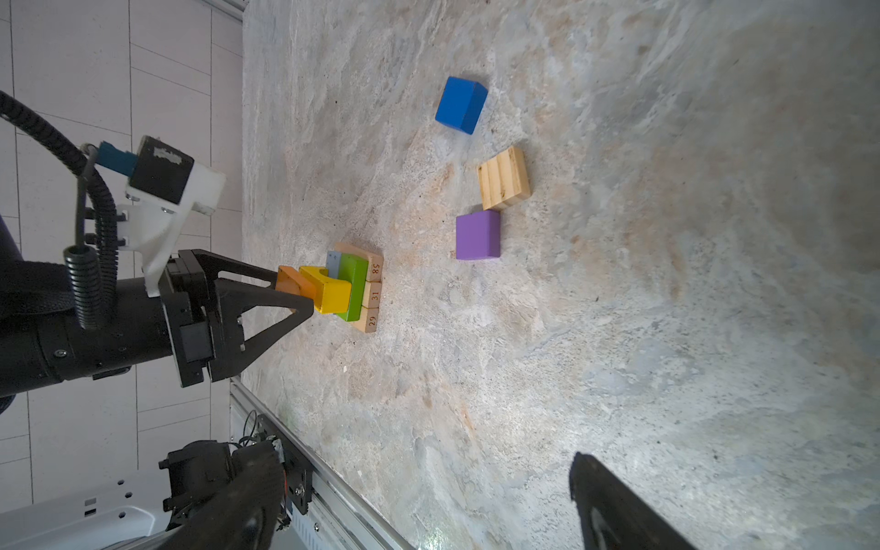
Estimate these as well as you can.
If you spun the picture half a turn, which of the green bar or the dark-blue cube @ 462,100 would sit higher in the frame?
the green bar

If only the green bar can be moved, which way, left or right, should it go in the camera image to line up with the gripper?
right

